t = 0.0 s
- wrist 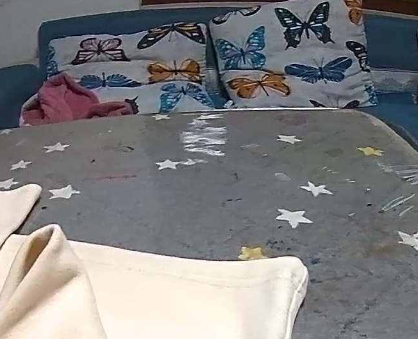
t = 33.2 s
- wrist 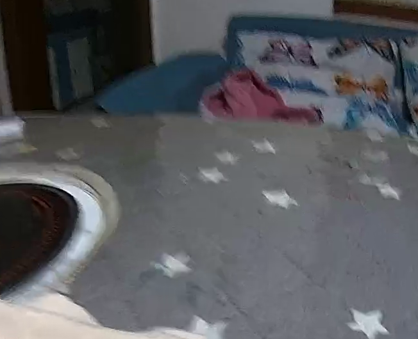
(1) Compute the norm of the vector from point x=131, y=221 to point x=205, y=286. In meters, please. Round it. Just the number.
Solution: 0.1
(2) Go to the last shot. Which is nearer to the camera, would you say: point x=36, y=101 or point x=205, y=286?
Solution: point x=205, y=286
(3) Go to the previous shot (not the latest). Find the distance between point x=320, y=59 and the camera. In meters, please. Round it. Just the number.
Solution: 1.8
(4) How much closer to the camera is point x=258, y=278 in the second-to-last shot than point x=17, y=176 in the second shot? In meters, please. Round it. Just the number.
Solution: 0.2
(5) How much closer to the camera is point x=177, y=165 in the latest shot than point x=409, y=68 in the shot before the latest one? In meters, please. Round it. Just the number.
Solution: 1.5
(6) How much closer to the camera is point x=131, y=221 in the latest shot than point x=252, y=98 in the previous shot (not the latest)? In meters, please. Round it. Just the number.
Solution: 1.4
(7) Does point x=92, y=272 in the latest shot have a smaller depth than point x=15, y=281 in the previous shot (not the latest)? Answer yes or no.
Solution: no
